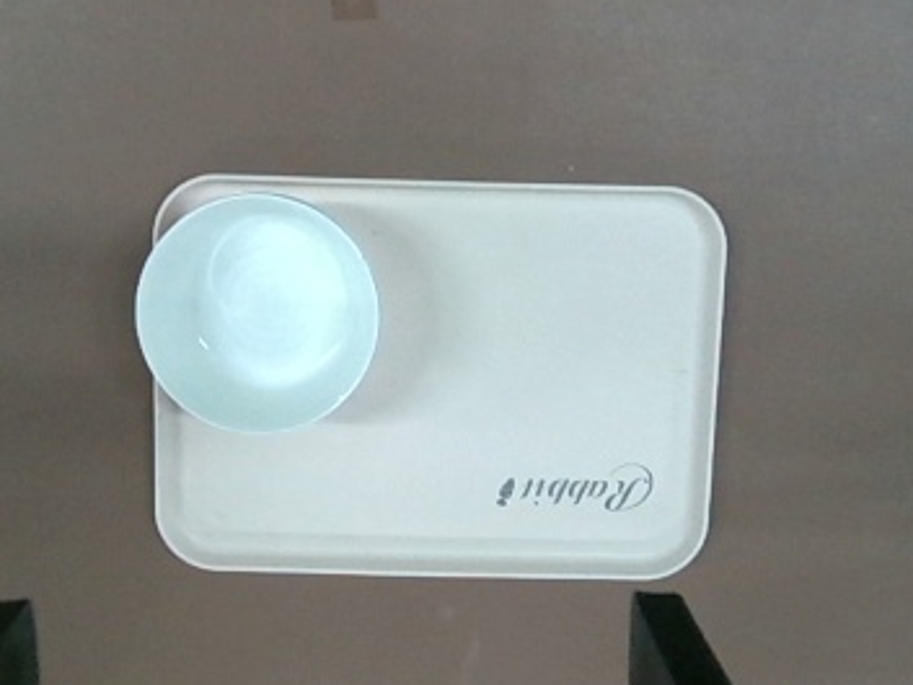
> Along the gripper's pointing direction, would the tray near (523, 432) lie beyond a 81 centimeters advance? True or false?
False.
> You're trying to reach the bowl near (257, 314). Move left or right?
Left.
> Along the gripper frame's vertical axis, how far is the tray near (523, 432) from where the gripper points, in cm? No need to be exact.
Down: 8 centimeters.
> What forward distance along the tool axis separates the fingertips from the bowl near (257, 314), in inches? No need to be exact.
14 inches.
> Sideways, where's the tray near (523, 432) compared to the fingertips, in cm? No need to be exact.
Right: 8 centimeters.
